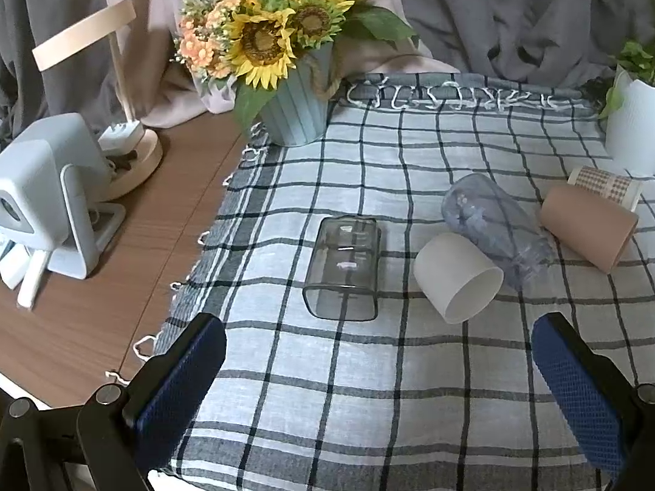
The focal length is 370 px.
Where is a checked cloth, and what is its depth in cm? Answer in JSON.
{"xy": [383, 381], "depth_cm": 30.4}
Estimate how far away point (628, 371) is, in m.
0.281
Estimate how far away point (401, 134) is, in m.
0.580
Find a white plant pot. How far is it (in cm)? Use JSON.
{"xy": [648, 129], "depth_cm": 43.8}
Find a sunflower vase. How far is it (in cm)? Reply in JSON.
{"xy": [292, 101], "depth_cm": 50.4}
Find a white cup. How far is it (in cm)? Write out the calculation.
Position in the image: (457, 285)
Opposite edges: (429, 301), (480, 250)
Size in the image = √((480 − 429)² + (301 − 250)²) = 72 px
True size ≈ 6.4 cm
Depth = focal length × true size ÷ size in the image = 370 × 6.4 ÷ 72 = 32.9 cm
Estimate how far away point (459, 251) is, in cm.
33.0
